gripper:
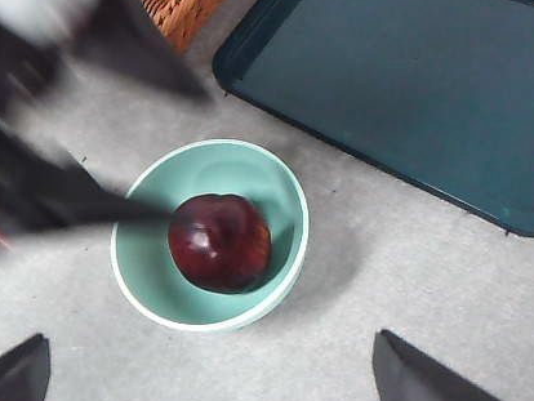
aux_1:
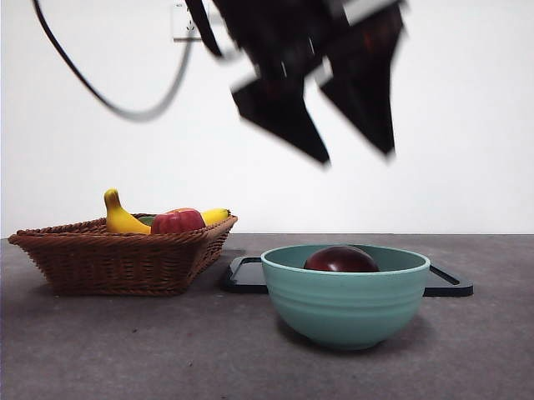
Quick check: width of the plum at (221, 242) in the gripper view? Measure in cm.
6.2
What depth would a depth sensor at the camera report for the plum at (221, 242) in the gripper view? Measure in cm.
32.3
